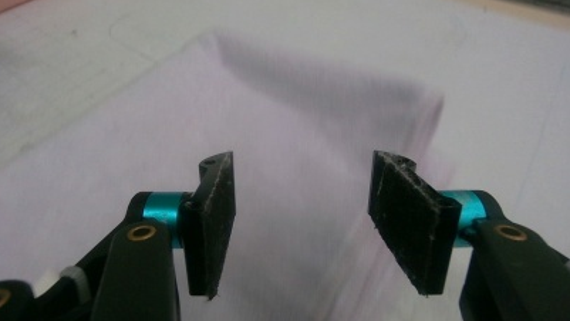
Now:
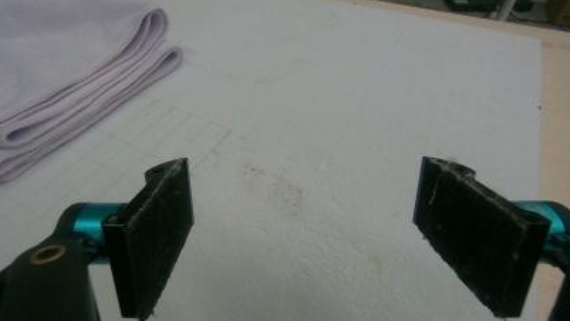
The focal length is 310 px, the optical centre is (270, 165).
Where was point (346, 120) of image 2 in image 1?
hidden
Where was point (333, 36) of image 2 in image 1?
[462, 62]
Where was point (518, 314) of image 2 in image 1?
on the gripper
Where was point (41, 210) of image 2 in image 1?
hidden
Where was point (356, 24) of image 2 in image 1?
[493, 45]
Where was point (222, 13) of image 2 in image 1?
[307, 11]
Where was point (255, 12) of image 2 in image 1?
[350, 12]
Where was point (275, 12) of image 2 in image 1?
[376, 15]
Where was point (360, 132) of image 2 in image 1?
hidden
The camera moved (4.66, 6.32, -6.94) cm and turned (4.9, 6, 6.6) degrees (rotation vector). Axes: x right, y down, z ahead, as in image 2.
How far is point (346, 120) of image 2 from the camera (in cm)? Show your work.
Match in image 1: hidden, so can't triangulate
Depth ≈ 23.4 cm
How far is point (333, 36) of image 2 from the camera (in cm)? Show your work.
Match in image 1: (462, 62)
Lens distortion: small
With the camera's turn undone = (462, 62) rotated by (-4.9, -6, -6.6) degrees = (405, 78)
Disparity in x = 405 − 333 = 72 px
Pixels from centre = 405 − 270 = 135 px
Depth = (focal length × move right − pixels from centre × move ahead) / disparity = (310 × 4.66 − 135 × (-6.94)) / 72 = (1444.6 − (-936.9)) / 72 = 2381.5 / 72 = 33.1 cm
